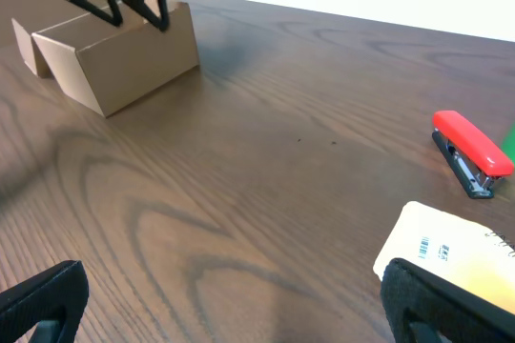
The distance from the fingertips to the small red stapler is 10.6 inches.
